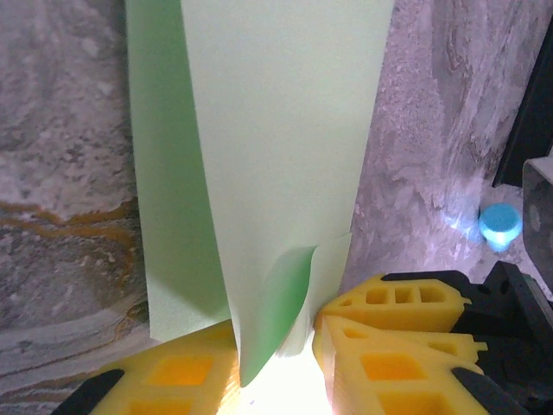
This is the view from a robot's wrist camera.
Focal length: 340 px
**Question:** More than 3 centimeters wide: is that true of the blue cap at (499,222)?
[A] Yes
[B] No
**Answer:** A

